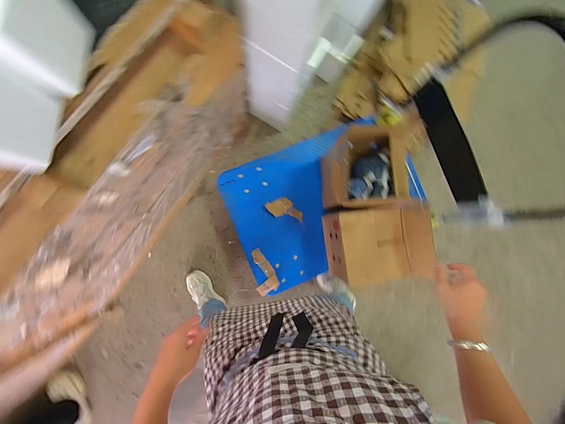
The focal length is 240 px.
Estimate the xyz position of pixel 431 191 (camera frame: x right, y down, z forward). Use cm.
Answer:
(79.1, -10.7, 129.3)

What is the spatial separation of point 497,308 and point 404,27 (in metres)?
1.57

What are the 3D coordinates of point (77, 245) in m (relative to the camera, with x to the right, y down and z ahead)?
(-0.514, 0.085, 0.609)

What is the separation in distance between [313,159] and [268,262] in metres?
0.49

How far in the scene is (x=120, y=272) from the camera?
38.87 inches

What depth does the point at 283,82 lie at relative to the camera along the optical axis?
0.85 meters

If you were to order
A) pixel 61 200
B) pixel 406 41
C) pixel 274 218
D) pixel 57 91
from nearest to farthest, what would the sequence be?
pixel 57 91 < pixel 61 200 < pixel 274 218 < pixel 406 41

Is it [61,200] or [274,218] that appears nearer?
[61,200]

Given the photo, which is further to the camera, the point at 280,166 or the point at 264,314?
the point at 280,166

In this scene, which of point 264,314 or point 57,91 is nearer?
point 57,91

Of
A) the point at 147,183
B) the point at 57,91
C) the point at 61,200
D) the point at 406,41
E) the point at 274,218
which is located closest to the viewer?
the point at 57,91

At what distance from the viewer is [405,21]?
46.65 inches

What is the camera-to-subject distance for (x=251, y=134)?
1225mm

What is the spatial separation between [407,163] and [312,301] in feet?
2.38

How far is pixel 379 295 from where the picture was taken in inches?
50.30

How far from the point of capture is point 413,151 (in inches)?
50.27

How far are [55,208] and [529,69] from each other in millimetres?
1973

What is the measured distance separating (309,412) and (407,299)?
1.25 metres

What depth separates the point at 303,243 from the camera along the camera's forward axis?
1.05 meters

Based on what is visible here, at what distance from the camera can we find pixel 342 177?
2.774 ft

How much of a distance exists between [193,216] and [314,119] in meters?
0.82

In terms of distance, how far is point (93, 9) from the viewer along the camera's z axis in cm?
40.4

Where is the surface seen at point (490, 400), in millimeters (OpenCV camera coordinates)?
(313, 283, 366)
